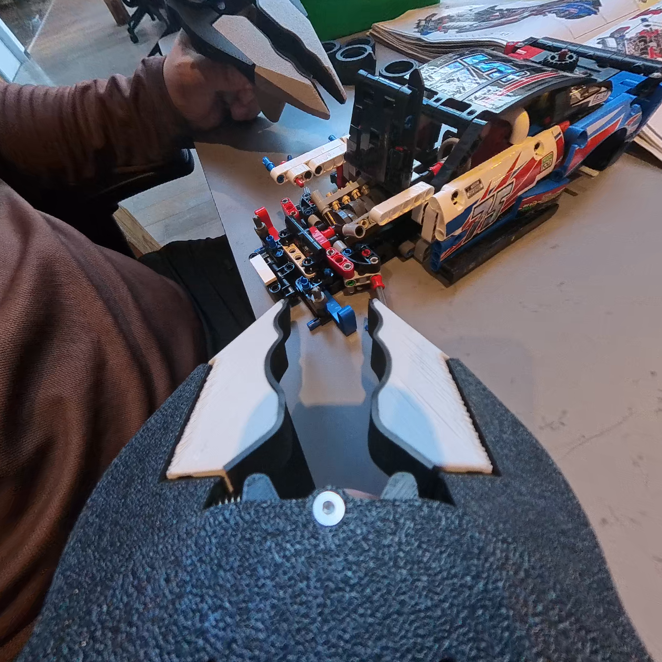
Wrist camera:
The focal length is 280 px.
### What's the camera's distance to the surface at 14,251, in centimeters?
17.8 cm

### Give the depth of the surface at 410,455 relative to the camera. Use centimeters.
6.5 cm

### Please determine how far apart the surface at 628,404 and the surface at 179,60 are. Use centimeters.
41.5 cm

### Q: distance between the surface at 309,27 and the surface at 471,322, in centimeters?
26.6 cm

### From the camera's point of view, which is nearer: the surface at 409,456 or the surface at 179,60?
The surface at 409,456

